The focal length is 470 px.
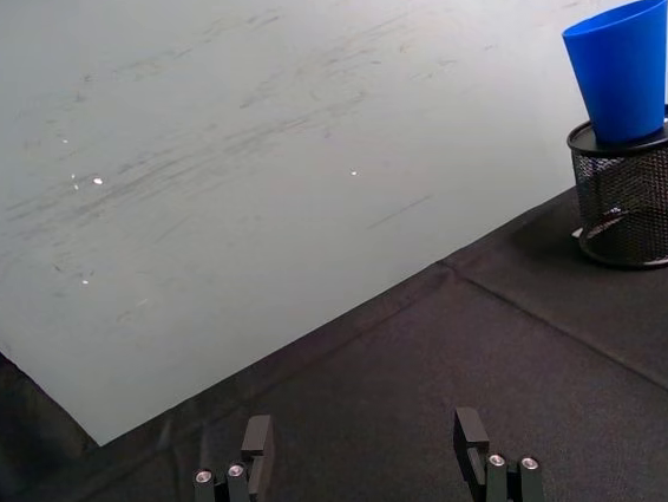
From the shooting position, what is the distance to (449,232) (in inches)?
30.76

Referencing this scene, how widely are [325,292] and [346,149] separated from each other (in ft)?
0.750

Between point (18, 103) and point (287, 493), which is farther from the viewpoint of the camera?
point (18, 103)

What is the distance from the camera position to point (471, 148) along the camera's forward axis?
2.437ft

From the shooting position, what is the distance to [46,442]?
0.626 meters

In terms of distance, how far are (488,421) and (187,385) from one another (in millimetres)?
569

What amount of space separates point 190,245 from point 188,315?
0.365 ft

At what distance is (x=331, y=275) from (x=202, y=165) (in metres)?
0.258

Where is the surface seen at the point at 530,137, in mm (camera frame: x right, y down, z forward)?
(330, -190, 767)

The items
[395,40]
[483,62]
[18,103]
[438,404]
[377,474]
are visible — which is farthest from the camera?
[483,62]

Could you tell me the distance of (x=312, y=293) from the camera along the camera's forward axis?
0.747 m

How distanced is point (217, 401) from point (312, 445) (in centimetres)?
12.2

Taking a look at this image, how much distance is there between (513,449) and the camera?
0.259 metres

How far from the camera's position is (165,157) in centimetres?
62.2

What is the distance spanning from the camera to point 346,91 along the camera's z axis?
0.658 m

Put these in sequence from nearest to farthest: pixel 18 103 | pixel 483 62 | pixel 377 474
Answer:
1. pixel 377 474
2. pixel 18 103
3. pixel 483 62

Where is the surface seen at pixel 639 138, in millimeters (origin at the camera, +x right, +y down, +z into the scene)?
(217, -80, 321)

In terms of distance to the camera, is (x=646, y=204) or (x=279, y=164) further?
(x=279, y=164)

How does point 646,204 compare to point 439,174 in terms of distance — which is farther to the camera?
point 439,174

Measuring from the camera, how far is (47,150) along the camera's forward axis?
1.908 ft

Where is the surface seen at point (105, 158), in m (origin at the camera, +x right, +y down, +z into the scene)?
(-0.295, -0.119, 0.602)

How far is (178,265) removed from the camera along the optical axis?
0.673 metres

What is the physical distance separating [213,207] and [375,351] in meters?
0.373
